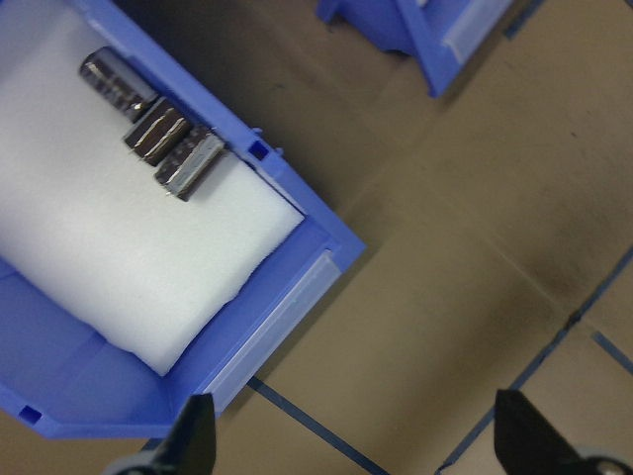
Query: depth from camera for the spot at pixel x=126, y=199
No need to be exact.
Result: 34 centimeters.
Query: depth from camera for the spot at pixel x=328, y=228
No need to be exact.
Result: 30 centimeters.
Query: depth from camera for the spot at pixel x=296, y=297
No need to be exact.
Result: 32 centimeters.
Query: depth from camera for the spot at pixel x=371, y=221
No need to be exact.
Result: 40 centimeters.
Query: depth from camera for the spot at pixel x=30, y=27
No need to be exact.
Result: 32 centimeters.
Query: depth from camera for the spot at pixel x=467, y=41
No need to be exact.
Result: 32 centimeters.
